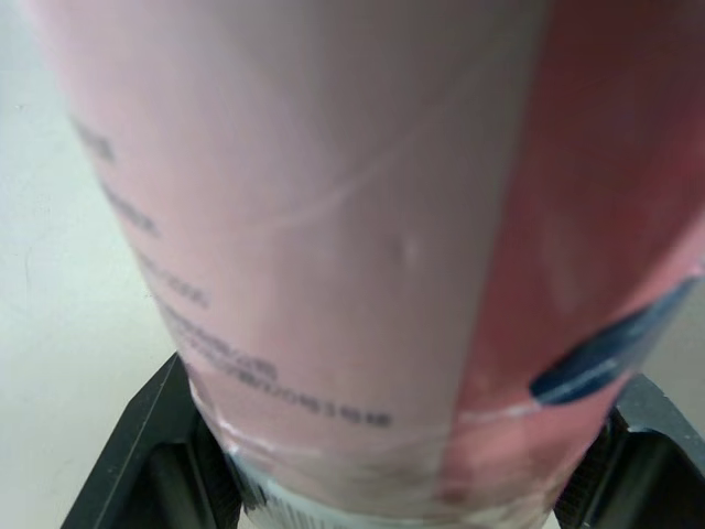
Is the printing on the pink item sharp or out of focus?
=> Out of focus
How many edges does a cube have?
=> A cube has twelve edges.
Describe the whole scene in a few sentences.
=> A pink and red wrapped container fills most of the view, with blurry dark printing on its pale pink side and a dark blue shape on the red part. Black gripper fingers are visible at the lower left and lower right. Behind it all is a plain, pale surface.
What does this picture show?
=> It shows a close-up of a pink and red container with printed text, between two black gripper fingers, against a pale surface.
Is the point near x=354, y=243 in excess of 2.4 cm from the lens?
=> yes
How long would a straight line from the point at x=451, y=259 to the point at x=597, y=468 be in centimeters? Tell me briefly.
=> ~5 cm
